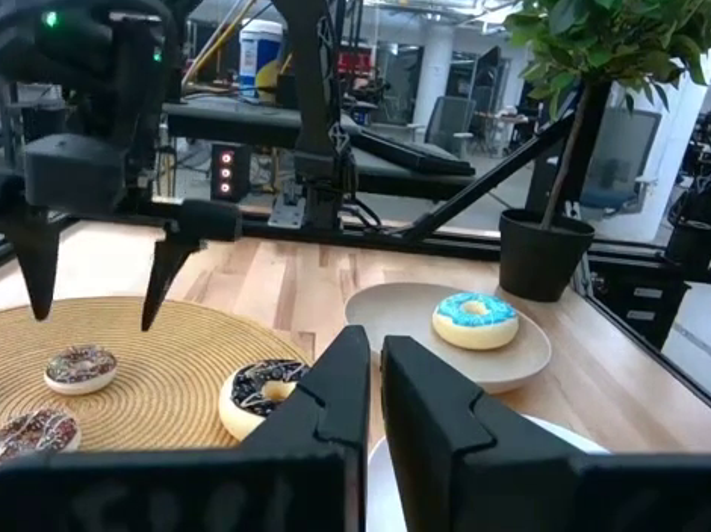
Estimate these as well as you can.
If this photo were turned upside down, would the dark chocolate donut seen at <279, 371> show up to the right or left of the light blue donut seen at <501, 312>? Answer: right
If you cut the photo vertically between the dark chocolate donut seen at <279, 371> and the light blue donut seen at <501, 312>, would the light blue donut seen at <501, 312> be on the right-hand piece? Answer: yes
